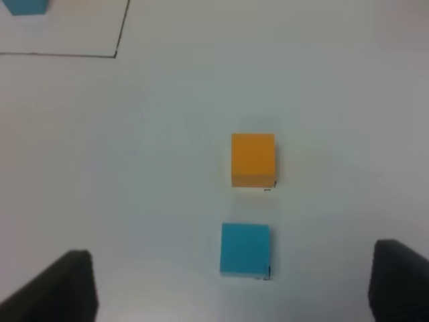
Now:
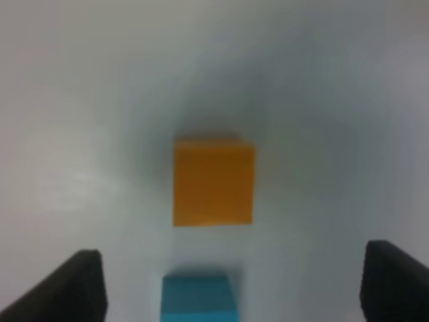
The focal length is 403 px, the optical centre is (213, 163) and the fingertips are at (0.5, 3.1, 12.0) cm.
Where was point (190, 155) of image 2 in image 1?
[238, 135]
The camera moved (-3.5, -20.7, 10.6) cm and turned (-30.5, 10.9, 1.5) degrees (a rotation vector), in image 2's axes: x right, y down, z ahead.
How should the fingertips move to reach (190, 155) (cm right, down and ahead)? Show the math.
Same point in image 1: (238, 135)
Lens distortion: small
Corrected for the turn = (238, 135) rotated by (30.5, -10.9, -1.5) degrees = (152, -115)
Disparity in y = -115 - 155 = -270 px
Pixels from centre = -115 - 163 = -278 px
Depth = (focal length * move down - pixels from centre * move ahead) / disparity = (403 * (-20.7) - (-278) * 10.6) / (-270) = (-8342.1 - (-2946.8)) / (-270) = -5395.3 / (-270) = 20.0 cm
Right of the camera = (x - centre x) * depth / focal length = (190 - 213) * 20.0 / 403 = -1.1 cm
Down from the camera = (y - centre y) * depth / focal length = (155 - 163) * 20.0 / 403 = -0.4 cm
Offset = (right, down, depth) - fingertips = (-1.1, -0.4, 20.0) - (0.5, 3.1, 12.0) = (-1.6, -3.5, 8.0) cm
Would closing now pinch that exact spot? no
